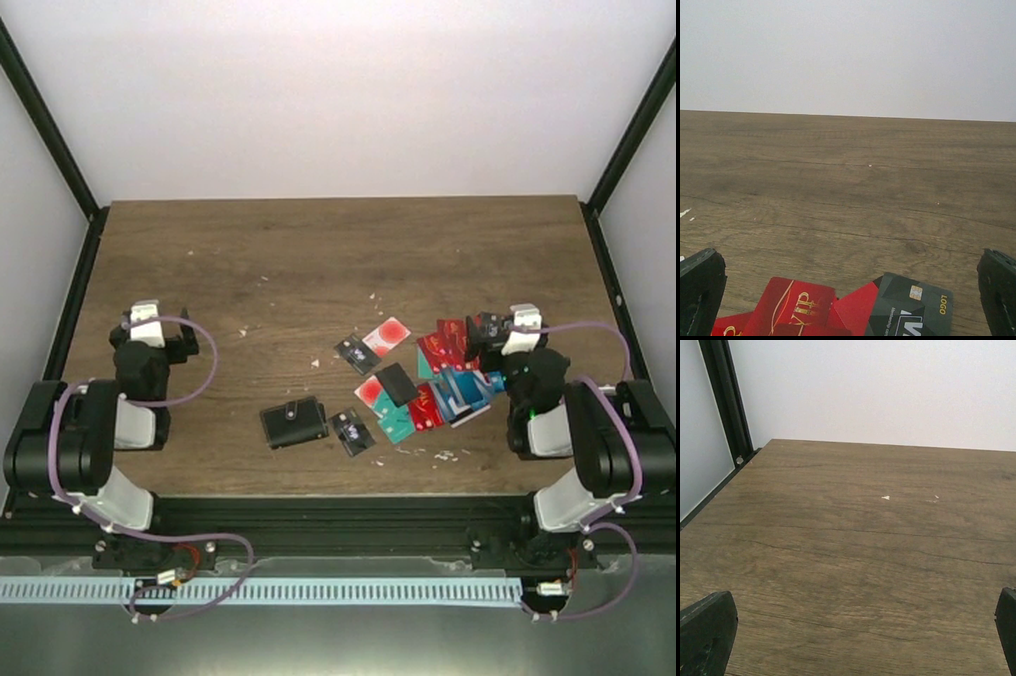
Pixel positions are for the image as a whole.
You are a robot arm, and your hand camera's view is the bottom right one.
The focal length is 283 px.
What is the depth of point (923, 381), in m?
0.42
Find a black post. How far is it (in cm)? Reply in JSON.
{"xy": [721, 389], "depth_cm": 43.1}
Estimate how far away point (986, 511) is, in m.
0.33
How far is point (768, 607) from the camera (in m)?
0.22
